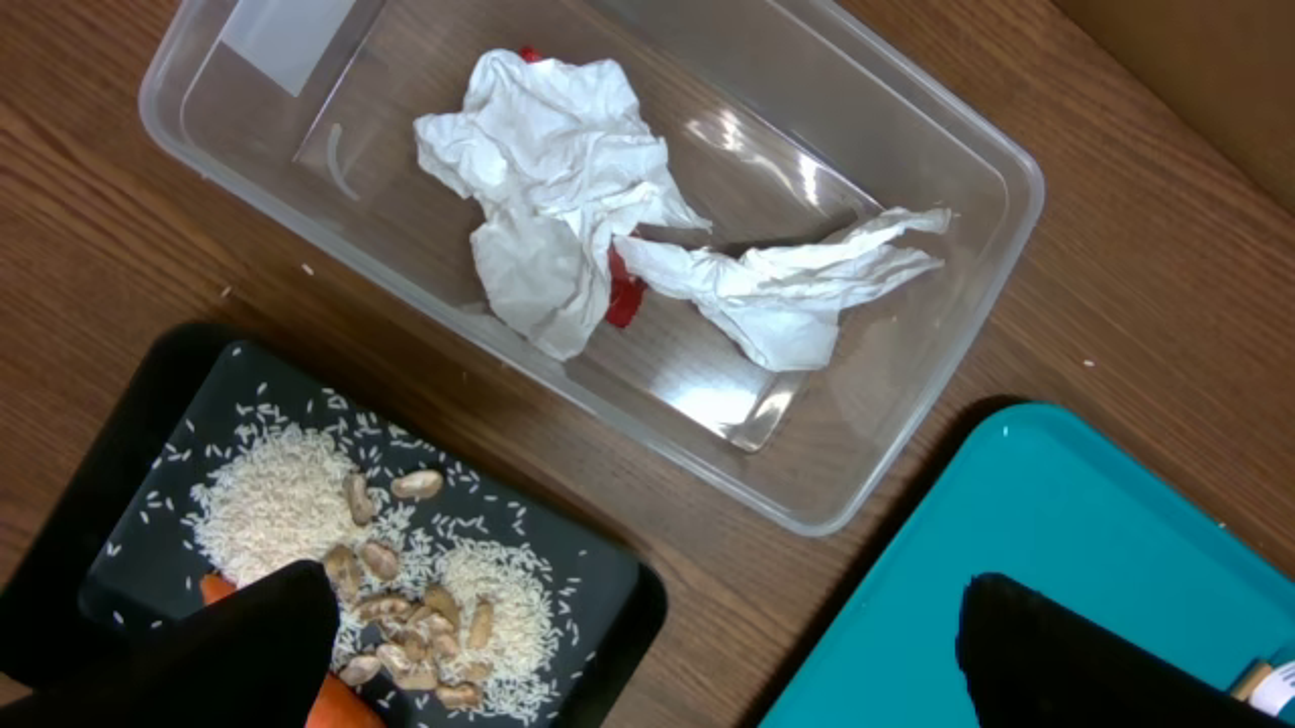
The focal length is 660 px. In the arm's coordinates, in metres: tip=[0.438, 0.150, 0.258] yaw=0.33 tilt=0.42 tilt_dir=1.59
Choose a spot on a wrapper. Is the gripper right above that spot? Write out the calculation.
Wrapper: at (622, 300)
Going straight down, the gripper lands at: (584, 408)
Gap right in the image ≈ 0.018 m
Gap up in the image ≈ 0.054 m
Image right, in the arm's axes = (cos(yaw), sin(yaw)) = (cos(0.33), sin(0.33)) = (0.946, 0.324)
Image up, in the arm's axes = (-sin(yaw), cos(yaw)) = (-0.324, 0.946)
Move = gap right × image right + gap up × image up = 0.018 × (0.946, 0.324) + 0.054 × (-0.324, 0.946) = (0.000, 0.057) m
New position = tip + move = (0.438, 0.150) + (0.000, 0.057) = (0.438, 0.207) m
Distance to move = √(0.000² + 0.057²) = 0.057 m
Lined up (within 0.02 m)? 0.057 ≥ 0.02, so no
